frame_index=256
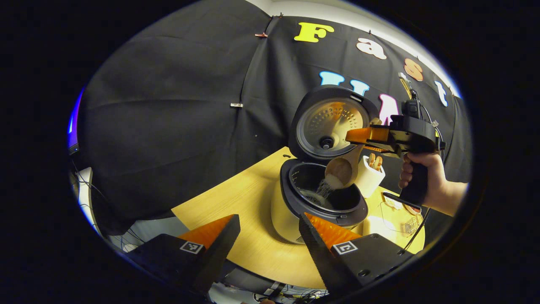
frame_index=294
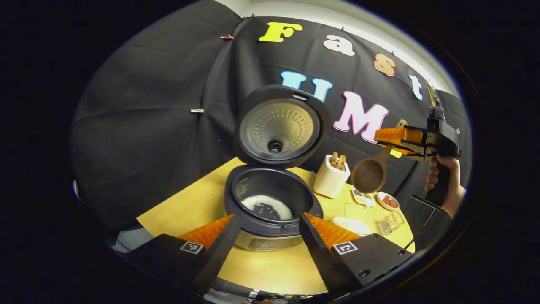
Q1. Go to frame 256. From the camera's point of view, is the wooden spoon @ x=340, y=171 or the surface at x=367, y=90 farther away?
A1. The surface at x=367, y=90.

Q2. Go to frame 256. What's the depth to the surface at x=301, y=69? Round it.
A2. 75 cm.

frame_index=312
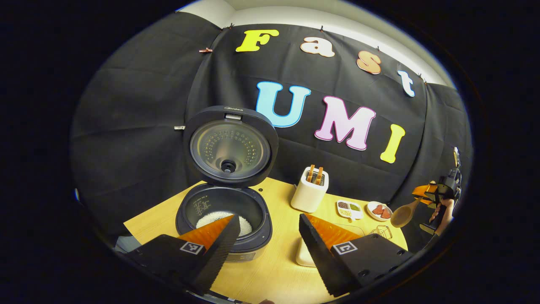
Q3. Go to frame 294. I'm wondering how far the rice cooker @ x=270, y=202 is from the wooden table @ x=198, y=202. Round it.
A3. 24 cm.

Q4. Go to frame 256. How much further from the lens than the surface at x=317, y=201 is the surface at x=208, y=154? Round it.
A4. 48 cm.

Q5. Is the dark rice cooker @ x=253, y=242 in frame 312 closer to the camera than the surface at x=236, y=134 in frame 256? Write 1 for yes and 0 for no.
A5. 1

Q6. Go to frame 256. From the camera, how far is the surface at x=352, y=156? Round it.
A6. 23 cm.

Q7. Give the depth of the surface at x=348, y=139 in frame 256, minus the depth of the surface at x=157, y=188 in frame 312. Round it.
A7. -47 cm.

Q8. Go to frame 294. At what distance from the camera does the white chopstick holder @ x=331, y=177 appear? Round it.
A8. 54 cm.

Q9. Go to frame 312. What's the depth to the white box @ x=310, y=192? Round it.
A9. 51 cm.

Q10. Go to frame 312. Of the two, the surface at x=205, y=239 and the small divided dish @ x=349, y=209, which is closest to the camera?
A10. The surface at x=205, y=239.

